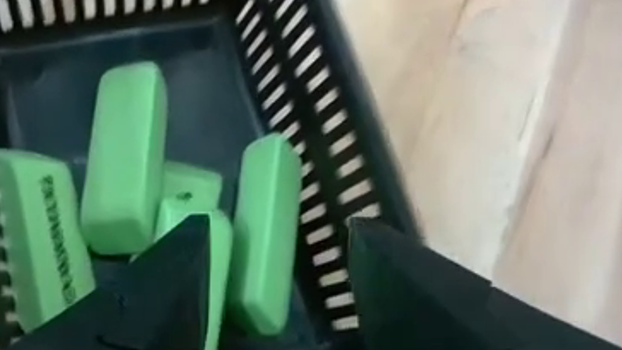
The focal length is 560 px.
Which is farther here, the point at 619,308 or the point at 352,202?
the point at 619,308

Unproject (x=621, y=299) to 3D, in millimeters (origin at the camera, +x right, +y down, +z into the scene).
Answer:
(114, 46, 226)

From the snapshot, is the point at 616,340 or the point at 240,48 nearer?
the point at 240,48

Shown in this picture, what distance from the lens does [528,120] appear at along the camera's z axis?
0.238 metres

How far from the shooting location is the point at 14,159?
147mm

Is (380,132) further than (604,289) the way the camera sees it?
No

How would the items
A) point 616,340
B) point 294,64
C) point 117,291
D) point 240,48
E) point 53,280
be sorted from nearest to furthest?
1. point 117,291
2. point 53,280
3. point 294,64
4. point 240,48
5. point 616,340

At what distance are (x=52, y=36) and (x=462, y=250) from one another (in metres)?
0.164

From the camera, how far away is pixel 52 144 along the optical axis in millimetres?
170

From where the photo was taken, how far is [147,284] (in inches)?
2.91

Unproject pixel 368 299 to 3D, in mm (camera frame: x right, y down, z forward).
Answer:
(9, 21, 98)

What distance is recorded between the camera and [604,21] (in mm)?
269

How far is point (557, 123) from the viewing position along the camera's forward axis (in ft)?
0.795

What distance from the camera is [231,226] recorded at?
0.164m

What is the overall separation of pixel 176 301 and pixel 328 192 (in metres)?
0.100

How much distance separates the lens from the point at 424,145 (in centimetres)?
21.8

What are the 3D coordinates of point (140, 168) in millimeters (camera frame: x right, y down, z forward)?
(-50, -2, 157)

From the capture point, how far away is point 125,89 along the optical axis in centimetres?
16.7

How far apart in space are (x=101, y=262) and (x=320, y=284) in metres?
0.068

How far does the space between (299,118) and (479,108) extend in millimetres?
90

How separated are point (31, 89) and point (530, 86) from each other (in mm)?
197

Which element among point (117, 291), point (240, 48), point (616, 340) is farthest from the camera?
point (616, 340)
